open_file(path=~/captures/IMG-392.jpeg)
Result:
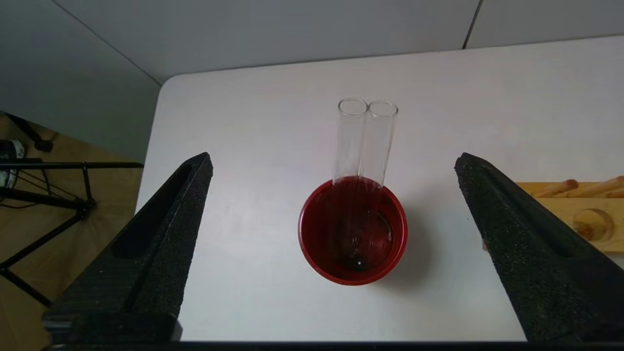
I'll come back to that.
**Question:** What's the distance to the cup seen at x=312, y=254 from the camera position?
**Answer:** 246 millimeters

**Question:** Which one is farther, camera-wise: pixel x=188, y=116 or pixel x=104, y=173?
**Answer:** pixel x=104, y=173

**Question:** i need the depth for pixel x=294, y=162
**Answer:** 367 millimeters

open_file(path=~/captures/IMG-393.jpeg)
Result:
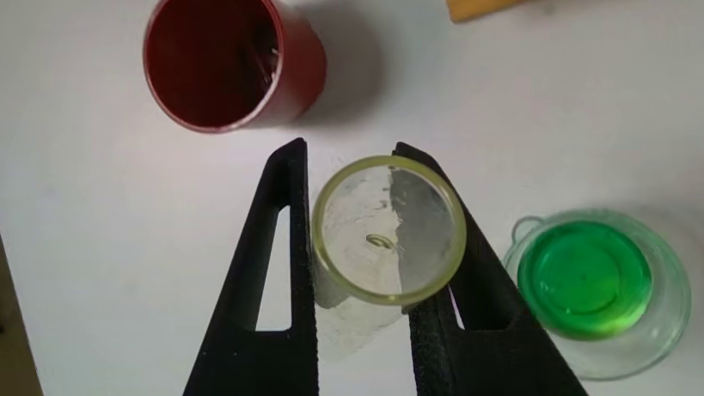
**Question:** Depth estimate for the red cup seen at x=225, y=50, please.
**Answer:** 347 millimeters

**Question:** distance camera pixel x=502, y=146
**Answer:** 336 millimeters

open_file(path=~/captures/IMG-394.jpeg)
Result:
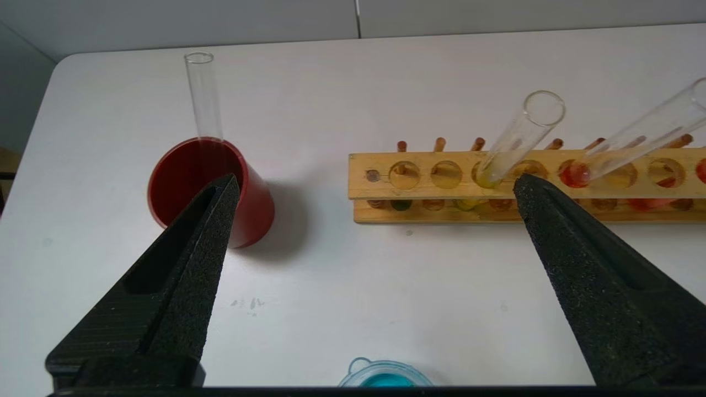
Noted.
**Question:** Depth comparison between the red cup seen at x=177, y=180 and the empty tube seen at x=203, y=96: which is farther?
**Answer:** the red cup

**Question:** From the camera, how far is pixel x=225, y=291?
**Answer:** 340 millimeters

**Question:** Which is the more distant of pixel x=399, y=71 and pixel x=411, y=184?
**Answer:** pixel x=399, y=71

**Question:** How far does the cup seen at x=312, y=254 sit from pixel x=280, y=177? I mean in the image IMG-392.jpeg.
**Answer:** 138 millimeters

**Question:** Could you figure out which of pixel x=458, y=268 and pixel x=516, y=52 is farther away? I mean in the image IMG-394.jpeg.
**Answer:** pixel x=516, y=52

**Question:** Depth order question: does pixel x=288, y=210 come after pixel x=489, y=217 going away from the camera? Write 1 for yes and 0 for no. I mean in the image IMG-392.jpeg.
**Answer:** 1

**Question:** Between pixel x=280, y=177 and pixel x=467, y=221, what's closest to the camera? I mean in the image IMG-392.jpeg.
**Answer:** pixel x=467, y=221

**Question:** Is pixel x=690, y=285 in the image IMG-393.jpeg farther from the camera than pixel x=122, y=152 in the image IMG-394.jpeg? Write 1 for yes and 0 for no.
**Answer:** 0

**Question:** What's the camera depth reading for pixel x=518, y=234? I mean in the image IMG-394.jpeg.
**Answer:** 330 millimeters

